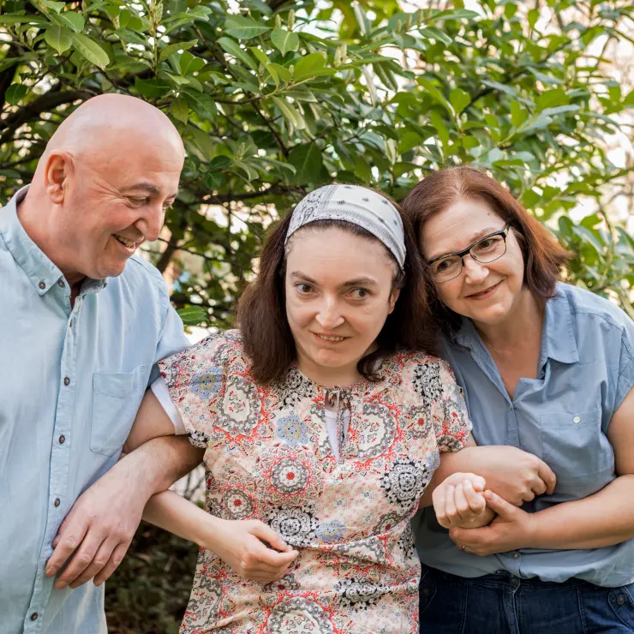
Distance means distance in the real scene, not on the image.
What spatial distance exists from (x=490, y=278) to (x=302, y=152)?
2.82 feet

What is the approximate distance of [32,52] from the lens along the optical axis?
2.31 metres

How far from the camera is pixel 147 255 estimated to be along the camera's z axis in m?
4.02

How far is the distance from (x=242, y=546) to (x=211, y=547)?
0.12 meters

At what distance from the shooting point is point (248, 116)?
292 centimetres

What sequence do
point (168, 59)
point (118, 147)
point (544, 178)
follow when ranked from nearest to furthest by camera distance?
point (118, 147)
point (168, 59)
point (544, 178)

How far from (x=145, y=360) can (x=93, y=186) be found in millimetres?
536

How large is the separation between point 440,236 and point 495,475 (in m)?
0.68

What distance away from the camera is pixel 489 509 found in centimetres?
224

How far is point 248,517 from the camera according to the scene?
2.21 metres

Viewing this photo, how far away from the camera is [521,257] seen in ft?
7.79

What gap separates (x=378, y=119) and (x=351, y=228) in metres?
0.84

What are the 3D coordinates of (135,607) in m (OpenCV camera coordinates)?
(-0.82, 1.31, 3.69)

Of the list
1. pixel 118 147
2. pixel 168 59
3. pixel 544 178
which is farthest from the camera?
pixel 544 178

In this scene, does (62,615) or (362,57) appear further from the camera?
(362,57)

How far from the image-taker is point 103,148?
77.0 inches

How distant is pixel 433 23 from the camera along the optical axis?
3055 mm

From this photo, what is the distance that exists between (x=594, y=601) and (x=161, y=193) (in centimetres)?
168

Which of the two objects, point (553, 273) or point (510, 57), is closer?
point (553, 273)

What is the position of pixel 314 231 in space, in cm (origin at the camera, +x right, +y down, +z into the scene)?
(-1, -22, 214)

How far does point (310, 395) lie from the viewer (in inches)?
89.5

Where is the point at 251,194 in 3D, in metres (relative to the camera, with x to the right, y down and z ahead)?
(-0.25, -0.46, 3.07)

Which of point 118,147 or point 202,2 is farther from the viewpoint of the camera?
point 202,2
